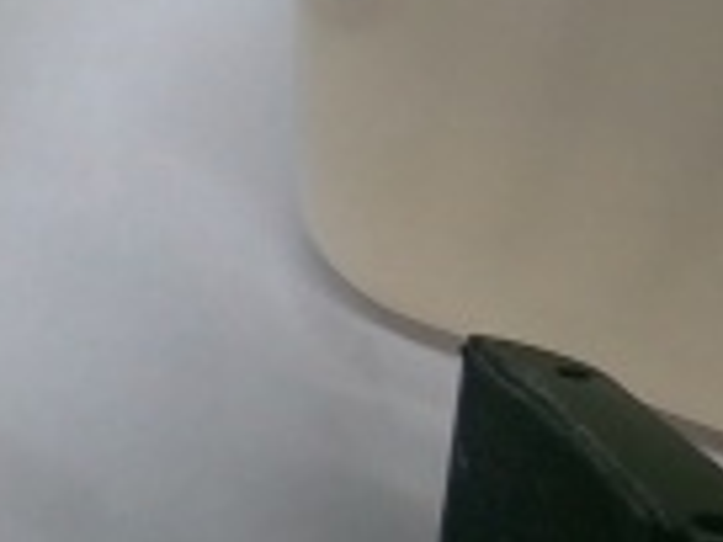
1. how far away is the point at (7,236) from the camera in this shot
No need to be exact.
Approx. 165 millimeters
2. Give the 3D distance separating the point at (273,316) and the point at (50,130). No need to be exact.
Approx. 49 millimeters
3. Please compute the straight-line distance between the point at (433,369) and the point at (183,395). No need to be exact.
Approx. 34 millimeters
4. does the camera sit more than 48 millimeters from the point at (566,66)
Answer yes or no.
Yes
